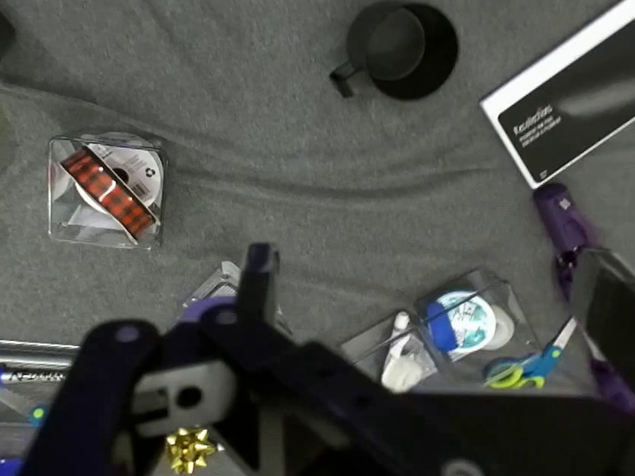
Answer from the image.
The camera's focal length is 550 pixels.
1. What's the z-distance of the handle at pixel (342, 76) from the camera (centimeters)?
It's 53.8 cm away.
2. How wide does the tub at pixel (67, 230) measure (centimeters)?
Around 11.6 cm across.
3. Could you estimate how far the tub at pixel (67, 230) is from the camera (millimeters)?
584 mm or so.
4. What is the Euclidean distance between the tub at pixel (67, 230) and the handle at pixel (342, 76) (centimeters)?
It's about 32.9 cm.
